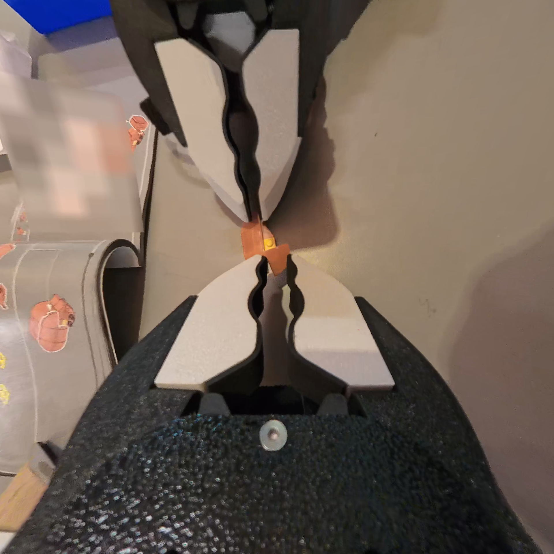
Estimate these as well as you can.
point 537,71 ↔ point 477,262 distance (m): 0.14
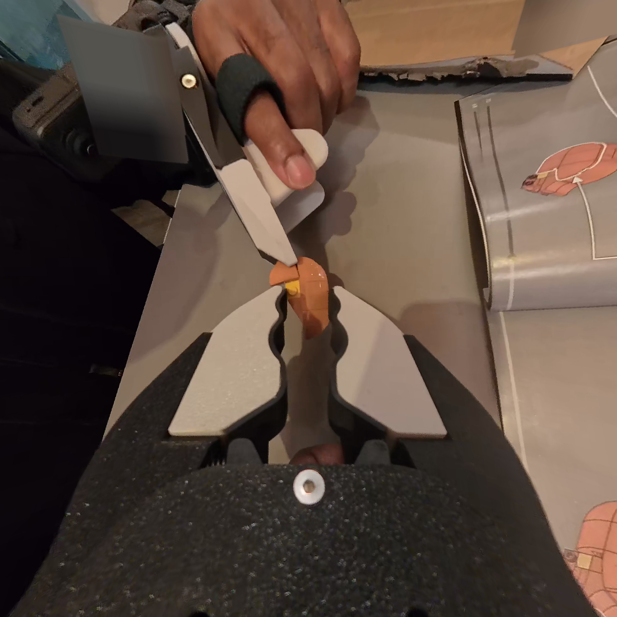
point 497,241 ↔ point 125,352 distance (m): 0.34
